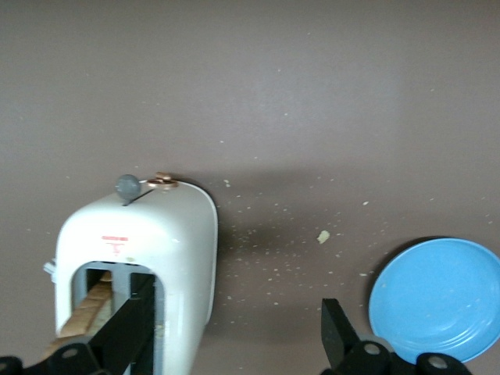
[request] Tell me the sideways offset of the plate located at (434, 298) relative to the end effector.
[reply] Just about 27.7 cm right.
[request] How far forward of the tool tip is the plate located at (434, 298), along the tool axis?
[reply] Approx. 26.7 cm.
